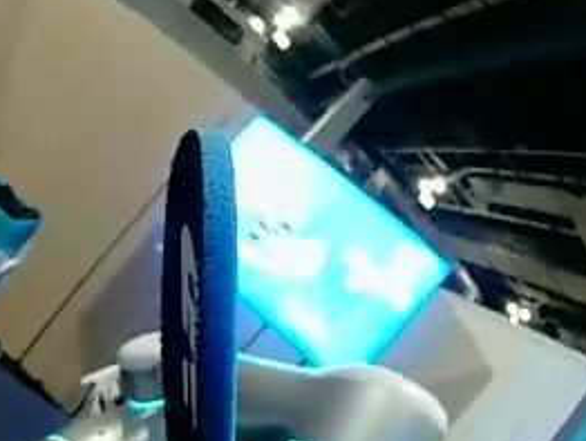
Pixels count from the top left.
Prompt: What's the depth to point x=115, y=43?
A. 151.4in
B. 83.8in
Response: B.

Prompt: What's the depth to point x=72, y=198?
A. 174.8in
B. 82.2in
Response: B.

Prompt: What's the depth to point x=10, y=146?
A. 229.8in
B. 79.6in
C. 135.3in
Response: B.

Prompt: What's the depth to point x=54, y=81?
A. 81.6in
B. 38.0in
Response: A.

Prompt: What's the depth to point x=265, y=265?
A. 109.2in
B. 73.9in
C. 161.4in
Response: B.

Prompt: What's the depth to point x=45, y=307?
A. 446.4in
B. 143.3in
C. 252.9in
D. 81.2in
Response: D.

